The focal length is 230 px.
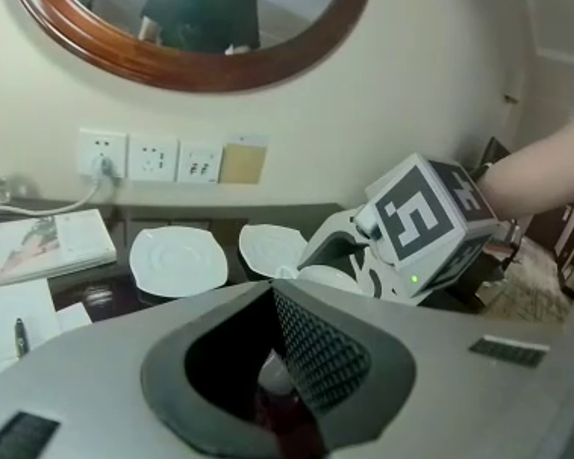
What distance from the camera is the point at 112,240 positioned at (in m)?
0.32

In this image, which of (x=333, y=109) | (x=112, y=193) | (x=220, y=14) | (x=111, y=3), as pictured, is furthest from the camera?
(x=333, y=109)

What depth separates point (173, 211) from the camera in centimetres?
44.6

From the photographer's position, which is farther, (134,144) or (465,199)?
(134,144)

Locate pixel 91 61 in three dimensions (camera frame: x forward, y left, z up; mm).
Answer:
(214, 303, 237)

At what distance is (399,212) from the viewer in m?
0.16

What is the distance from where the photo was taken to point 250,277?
363 mm

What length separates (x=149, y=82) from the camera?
11.08 inches

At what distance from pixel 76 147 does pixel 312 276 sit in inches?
17.36

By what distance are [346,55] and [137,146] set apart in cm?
52.5

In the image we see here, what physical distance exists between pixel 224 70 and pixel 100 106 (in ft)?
0.77

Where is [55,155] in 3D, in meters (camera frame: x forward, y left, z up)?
(0.279, 0.413, 0.103)

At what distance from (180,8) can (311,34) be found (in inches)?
10.67

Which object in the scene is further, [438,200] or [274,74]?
[274,74]

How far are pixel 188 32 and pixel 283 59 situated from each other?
193mm

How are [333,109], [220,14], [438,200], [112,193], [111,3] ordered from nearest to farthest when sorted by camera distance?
[438,200] → [111,3] → [220,14] → [112,193] → [333,109]

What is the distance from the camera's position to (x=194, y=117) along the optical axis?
37.6cm

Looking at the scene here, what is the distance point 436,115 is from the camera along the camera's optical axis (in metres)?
0.82

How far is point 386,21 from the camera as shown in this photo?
442 mm

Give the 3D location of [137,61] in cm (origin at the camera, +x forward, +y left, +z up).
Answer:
(25.0, 23.9, 25.1)

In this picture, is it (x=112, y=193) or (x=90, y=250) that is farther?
(x=112, y=193)

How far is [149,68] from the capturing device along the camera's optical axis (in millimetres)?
266

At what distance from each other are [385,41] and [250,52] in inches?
17.00
